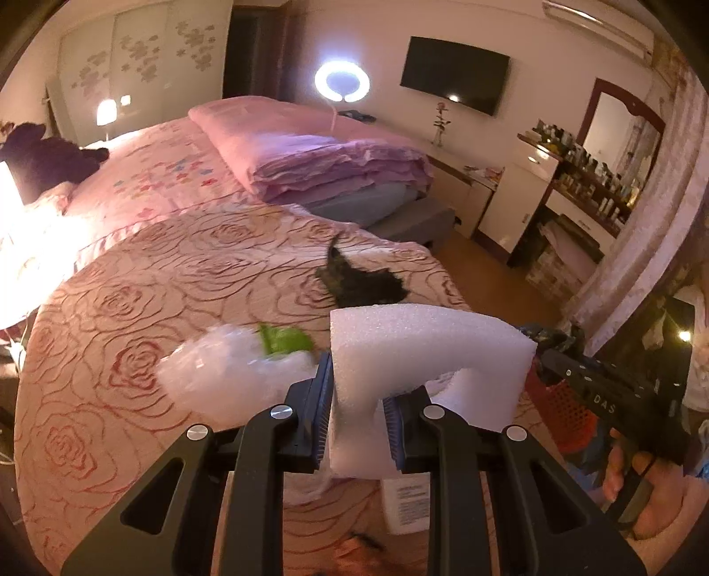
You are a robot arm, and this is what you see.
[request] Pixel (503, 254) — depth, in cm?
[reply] 157.7 cm
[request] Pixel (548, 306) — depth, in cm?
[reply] 138.0 cm
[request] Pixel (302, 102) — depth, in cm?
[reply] 300.4 cm
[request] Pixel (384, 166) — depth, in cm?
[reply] 97.7 cm
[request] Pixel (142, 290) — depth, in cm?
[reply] 25.7 cm
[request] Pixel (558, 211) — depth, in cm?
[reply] 116.6 cm
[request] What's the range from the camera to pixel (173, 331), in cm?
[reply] 23.7 cm
